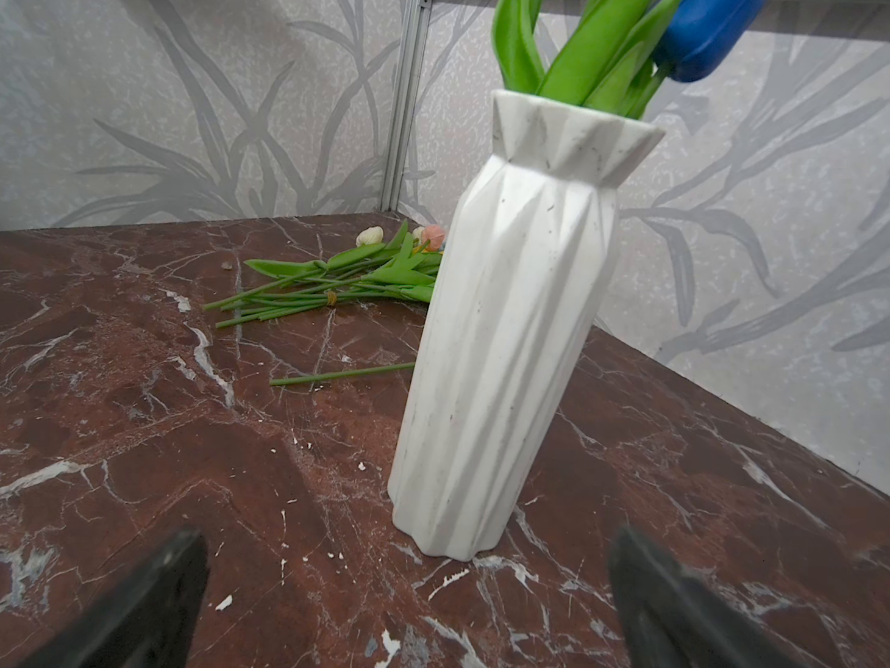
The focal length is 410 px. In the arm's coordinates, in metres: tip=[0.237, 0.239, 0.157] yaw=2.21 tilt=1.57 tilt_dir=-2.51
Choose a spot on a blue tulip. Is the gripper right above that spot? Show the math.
Blue tulip: at (712, 11)
Spot straight below the gripper: below the image
Gap right in the image ~ 0.093 m
Gap up in the image ~ 0.117 m
Image right, in the arm's axes = (cos(yaw), sin(yaw)) = (cos(2.21), sin(2.21)) = (-0.597, 0.803)
Image up, in the arm's axes = (-sin(yaw), cos(yaw)) = (-0.803, -0.597)
Move = gap right * image right + gap up * image up = 0.093 * (-0.597, 0.803) + 0.117 * (-0.803, -0.597) = (-0.149, 0.005) m
Goal = tip + move = (0.237, 0.239) + (-0.149, 0.005) = (0.088, 0.244) m
Length of the move = sqrt((-0.149)**2 + 0.005**2) = 0.149 m
Lined up (within 0.02 m)? 0.149 >= 0.02, so no
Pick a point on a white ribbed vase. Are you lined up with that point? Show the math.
White ribbed vase: at (504, 354)
Spot straight below the gripper: below the image
Gap right in the image ~ 0.050 m
Gap up in the image ~ 0.096 m
Image right, in the arm's axes = (cos(yaw), sin(yaw)) = (cos(2.21), sin(2.21)) = (-0.597, 0.803)
Image up, in the arm's axes = (-sin(yaw), cos(yaw)) = (-0.803, -0.597)
Move = gap right * image right + gap up * image up = 0.050 * (-0.597, 0.803) + 0.096 * (-0.803, -0.597) = (-0.107, -0.017) m
Goal = tip + move = (0.237, 0.239) + (-0.107, -0.017) = (0.130, 0.222) m
Length of the move = sqrt((-0.107)**2 + (-0.017)**2) = 0.108 m
Lined up (within 0.02 m)? 0.108 >= 0.02, so no
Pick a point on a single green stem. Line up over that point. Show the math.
Single green stem: at (339, 375)
Spot straight below the gripper: below the image
Gap right in the image ~ -0.027 m
Gap up in the image ~ 0.255 m
Image right, in the arm's axes = (cos(yaw), sin(yaw)) = (cos(2.21), sin(2.21)) = (-0.597, 0.803)
Image up, in the arm's axes = (-sin(yaw), cos(yaw)) = (-0.803, -0.597)
Move = gap right * image right + gap up * image up = -0.027 * (-0.597, 0.803) + 0.255 * (-0.803, -0.597) = (-0.189, -0.174) m
Goal = tip + move = (0.237, 0.239) + (-0.189, -0.174) = (0.048, 0.065) m
Length of the move = sqrt((-0.189)**2 + (-0.174)**2) = 0.257 m
Already lined up (within 0.02 m)? 0.257 >= 0.02, so no
